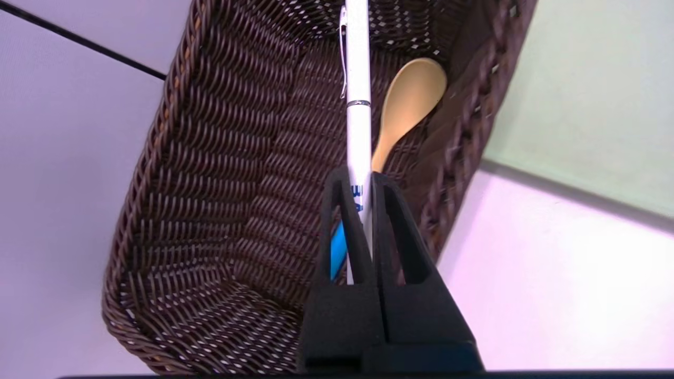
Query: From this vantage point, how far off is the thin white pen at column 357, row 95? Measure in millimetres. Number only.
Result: 136
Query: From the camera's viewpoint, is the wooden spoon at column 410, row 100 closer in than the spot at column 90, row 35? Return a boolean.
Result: false
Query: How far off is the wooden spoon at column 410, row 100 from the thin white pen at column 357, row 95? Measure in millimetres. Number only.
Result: 120
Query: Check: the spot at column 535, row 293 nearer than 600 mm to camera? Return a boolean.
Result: true
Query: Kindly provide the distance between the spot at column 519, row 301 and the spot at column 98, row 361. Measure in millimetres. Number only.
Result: 326
